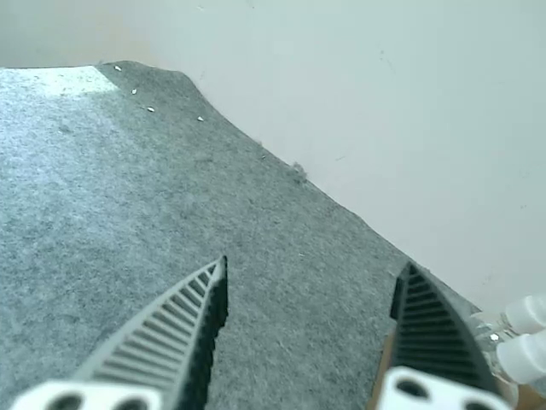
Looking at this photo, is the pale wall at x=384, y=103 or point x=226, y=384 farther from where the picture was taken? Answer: the pale wall at x=384, y=103
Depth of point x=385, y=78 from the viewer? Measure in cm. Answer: 39.7 cm
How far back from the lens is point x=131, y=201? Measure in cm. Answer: 30.5 cm
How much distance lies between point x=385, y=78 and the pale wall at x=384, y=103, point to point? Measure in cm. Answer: 2.5 cm
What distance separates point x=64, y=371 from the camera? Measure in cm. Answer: 20.0 cm
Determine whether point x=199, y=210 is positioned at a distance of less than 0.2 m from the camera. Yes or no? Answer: no
